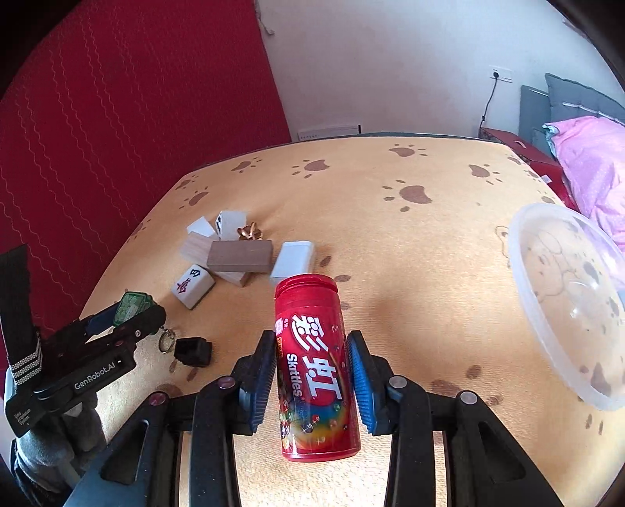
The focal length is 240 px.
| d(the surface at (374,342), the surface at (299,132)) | 156.6 cm |
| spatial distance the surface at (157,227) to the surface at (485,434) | 47.9 cm |
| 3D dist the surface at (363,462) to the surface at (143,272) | 34.2 cm |
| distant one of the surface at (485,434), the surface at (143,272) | the surface at (143,272) |
